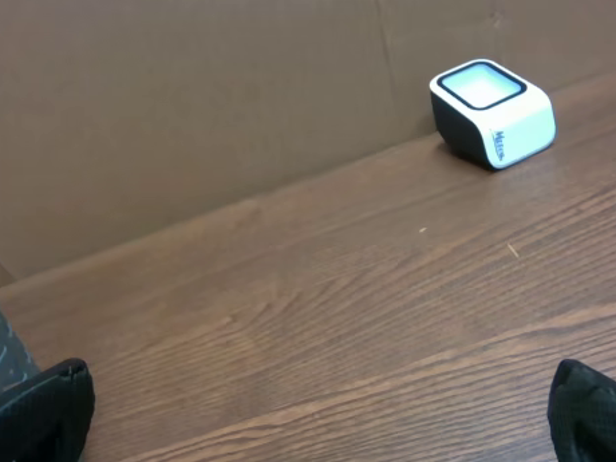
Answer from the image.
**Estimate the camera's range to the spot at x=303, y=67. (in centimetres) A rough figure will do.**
The camera is separated from the spot at x=303, y=67 by 57 centimetres.

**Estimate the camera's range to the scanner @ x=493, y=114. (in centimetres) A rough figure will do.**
The camera is separated from the scanner @ x=493, y=114 by 45 centimetres.

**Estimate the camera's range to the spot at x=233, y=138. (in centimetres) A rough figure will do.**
The camera is separated from the spot at x=233, y=138 by 62 centimetres.

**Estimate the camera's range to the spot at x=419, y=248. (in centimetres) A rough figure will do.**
The camera is separated from the spot at x=419, y=248 by 41 centimetres.

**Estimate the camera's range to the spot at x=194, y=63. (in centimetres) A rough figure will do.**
The camera is separated from the spot at x=194, y=63 by 56 centimetres.

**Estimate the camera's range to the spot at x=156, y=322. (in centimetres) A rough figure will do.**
The camera is separated from the spot at x=156, y=322 by 45 centimetres.

